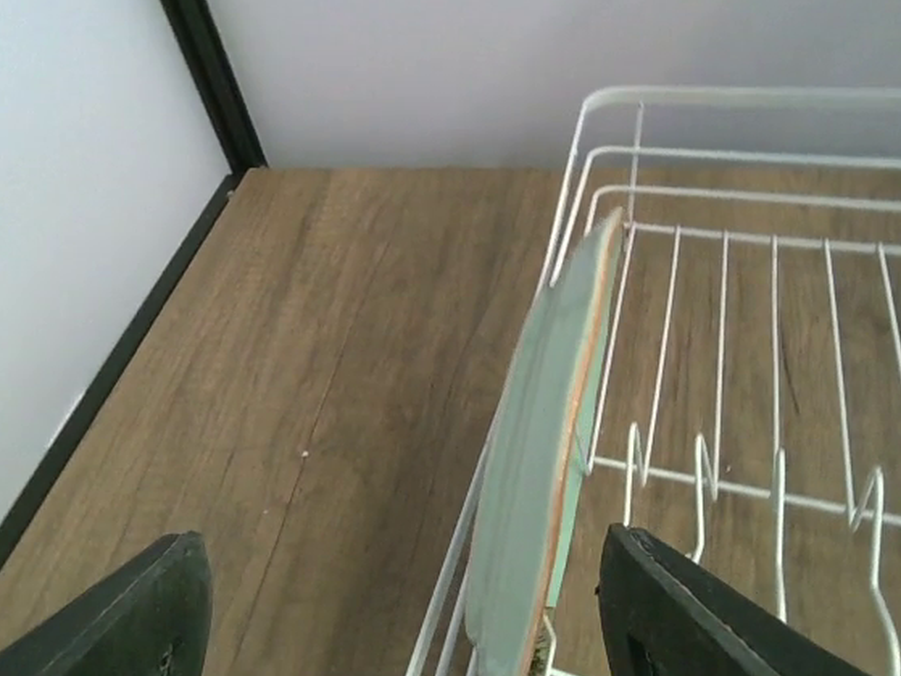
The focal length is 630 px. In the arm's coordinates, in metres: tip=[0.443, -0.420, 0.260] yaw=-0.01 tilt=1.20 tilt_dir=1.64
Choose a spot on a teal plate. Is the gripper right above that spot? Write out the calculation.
Teal plate: pixel (532, 463)
Spot straight below the gripper: below the picture
Error right in the picture ≈ 0.023 m
Error up in the picture ≈ 0.044 m
Picture right, in the arm's axes = (cos(yaw), sin(yaw)) = (cos(-0.01), sin(-0.01)) = (1.000, -0.010)
Picture up, in the arm's axes = (-sin(yaw), cos(yaw)) = (0.010, 1.000)
Move = error right * picture right + error up * picture up = 0.023 * (1.000, -0.010) + 0.044 * (0.010, 1.000) = (0.023, 0.044) m
New position = tip + move = (0.443, -0.420) + (0.023, 0.044) = (0.466, -0.376) m
Length of the move = sqrt(0.023^2 + 0.044^2) = 0.050 m
Lined up (within 0.02 m)? 0.050 >= 0.02, so no
